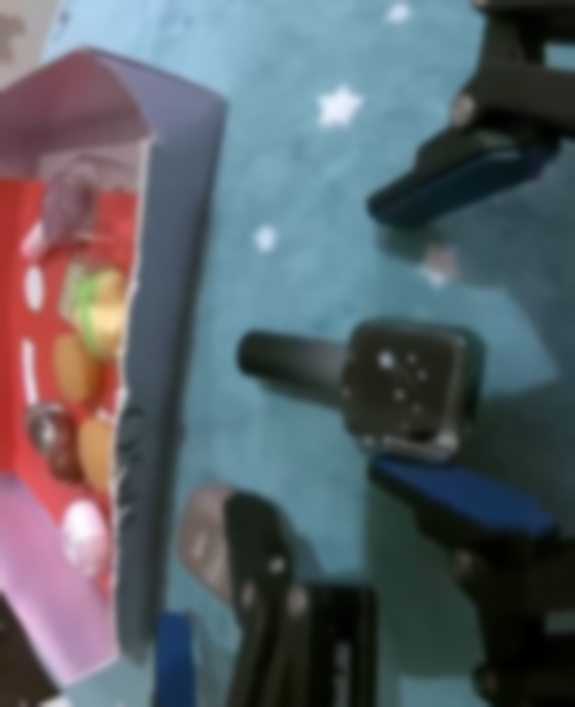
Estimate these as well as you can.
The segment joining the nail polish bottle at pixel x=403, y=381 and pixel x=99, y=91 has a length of 16.6 cm.
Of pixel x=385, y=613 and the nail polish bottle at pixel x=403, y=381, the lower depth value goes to the nail polish bottle at pixel x=403, y=381.
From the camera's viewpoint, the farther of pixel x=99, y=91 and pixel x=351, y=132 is pixel x=99, y=91.
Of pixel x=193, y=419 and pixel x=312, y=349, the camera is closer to pixel x=312, y=349.
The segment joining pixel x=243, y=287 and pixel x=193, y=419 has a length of 6.2 cm.
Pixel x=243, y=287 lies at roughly 16.1 cm from the camera.
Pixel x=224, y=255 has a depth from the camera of 16.5 cm.
